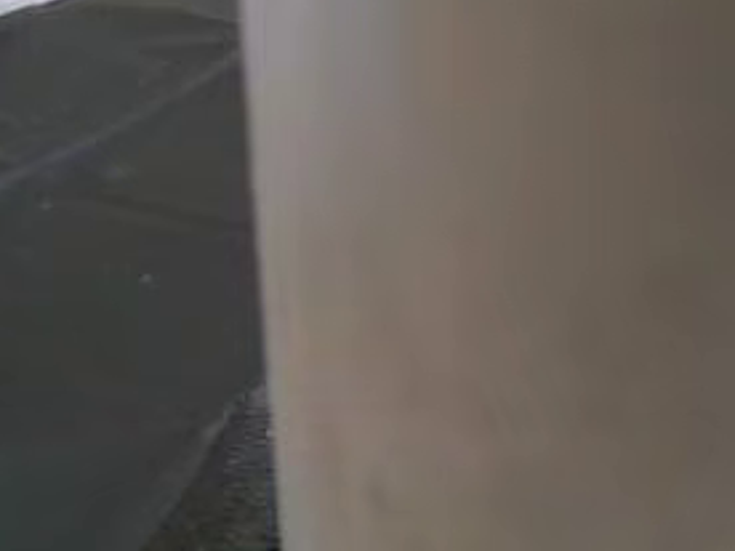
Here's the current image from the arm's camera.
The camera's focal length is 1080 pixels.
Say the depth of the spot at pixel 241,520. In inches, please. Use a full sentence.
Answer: The distance from the camera to the spot at pixel 241,520 is 2.9 inches.
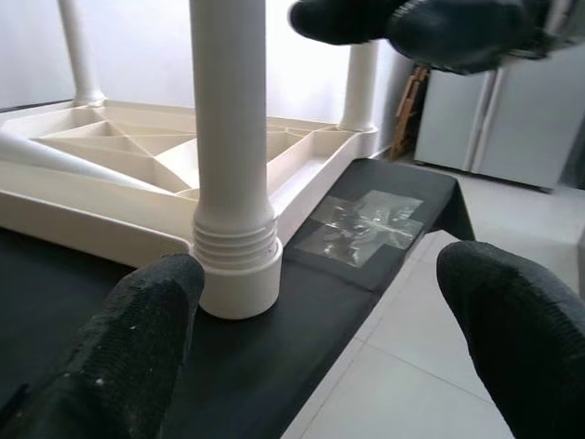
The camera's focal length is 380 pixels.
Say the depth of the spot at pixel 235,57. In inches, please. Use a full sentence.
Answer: The distance from the camera to the spot at pixel 235,57 is 6.5 inches.
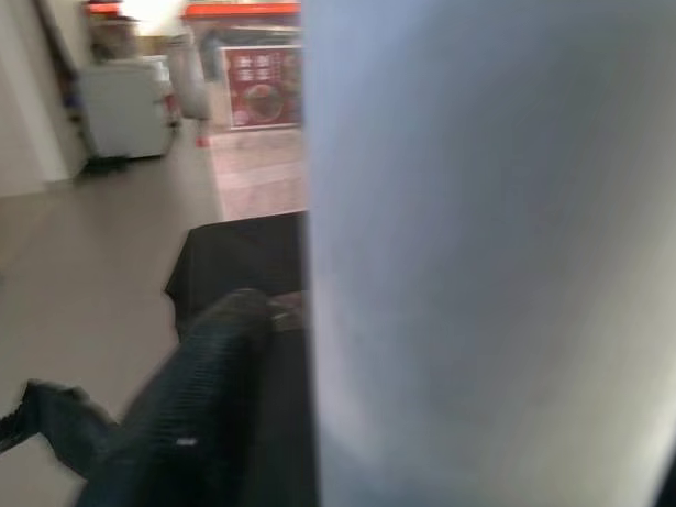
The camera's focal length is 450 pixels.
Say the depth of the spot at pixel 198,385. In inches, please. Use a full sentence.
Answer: The distance from the camera to the spot at pixel 198,385 is 2.6 inches.
